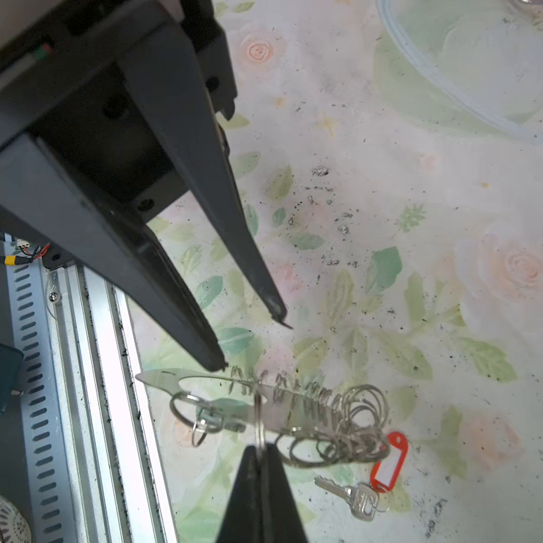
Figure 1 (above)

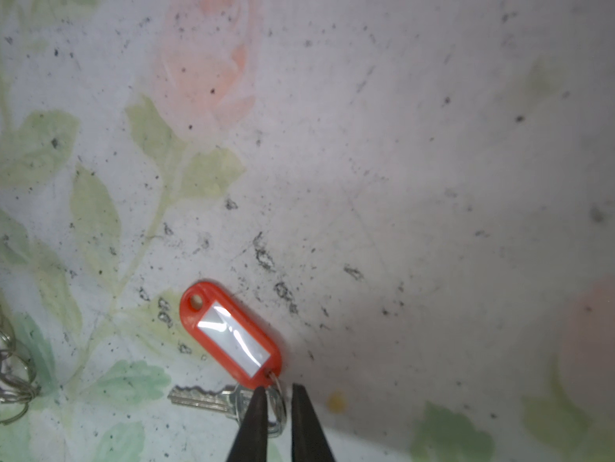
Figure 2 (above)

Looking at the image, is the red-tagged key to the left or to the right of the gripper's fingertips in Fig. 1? right
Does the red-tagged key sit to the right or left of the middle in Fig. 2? left
